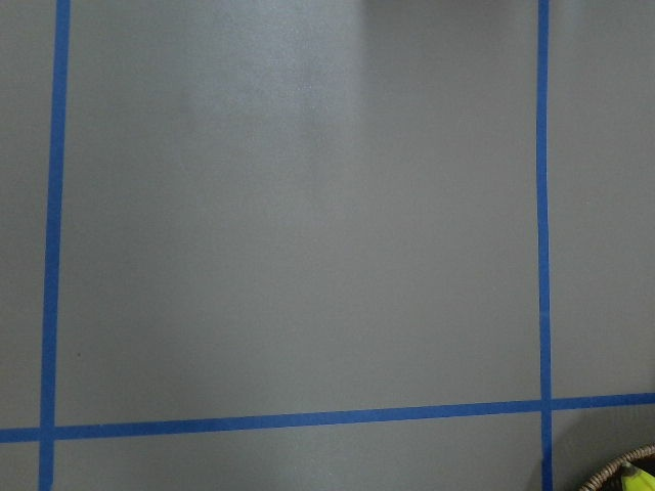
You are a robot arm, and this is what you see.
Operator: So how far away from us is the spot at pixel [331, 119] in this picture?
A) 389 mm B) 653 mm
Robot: A) 389 mm
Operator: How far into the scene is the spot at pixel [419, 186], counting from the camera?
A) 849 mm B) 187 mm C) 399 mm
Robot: C) 399 mm
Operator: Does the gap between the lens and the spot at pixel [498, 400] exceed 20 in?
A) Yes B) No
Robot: B) No
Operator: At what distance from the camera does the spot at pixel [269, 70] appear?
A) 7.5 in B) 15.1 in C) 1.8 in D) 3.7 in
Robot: B) 15.1 in
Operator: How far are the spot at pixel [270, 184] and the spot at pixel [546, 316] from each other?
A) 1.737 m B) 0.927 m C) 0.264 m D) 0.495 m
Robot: C) 0.264 m
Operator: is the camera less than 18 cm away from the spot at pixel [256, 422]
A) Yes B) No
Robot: B) No
